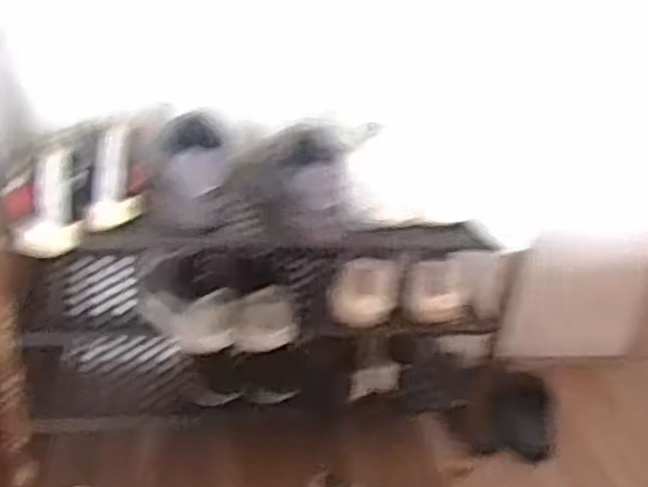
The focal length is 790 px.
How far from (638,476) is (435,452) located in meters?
0.58

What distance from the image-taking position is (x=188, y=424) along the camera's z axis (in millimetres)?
1292

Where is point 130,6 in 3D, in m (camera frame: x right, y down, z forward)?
(-0.341, -0.417, 1.384)

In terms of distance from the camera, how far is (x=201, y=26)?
1.45m

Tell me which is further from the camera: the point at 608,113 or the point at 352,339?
the point at 608,113

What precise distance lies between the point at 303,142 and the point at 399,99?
45.3 cm

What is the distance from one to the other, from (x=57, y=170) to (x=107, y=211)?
0.403ft

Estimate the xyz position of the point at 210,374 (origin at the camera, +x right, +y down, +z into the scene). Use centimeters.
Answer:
(-18.4, 21.3, 127.2)

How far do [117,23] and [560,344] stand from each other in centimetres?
110.9

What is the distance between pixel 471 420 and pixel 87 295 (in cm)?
72.0

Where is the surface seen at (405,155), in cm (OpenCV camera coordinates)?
(16.0, -17.2, 155.0)

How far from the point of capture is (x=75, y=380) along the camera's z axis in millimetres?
1313

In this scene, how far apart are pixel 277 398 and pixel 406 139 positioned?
563 millimetres

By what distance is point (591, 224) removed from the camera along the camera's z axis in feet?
5.43

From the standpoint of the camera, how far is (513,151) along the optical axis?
162.9 cm

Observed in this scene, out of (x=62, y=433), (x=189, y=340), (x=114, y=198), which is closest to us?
(x=114, y=198)

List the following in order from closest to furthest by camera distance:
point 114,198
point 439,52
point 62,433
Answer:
point 114,198 < point 62,433 < point 439,52

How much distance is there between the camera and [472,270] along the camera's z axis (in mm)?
1236

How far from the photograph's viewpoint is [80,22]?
4.370 ft

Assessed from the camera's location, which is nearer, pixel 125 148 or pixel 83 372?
pixel 125 148

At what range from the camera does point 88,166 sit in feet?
3.40

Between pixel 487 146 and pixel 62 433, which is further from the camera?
pixel 487 146

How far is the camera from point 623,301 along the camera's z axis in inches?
66.36
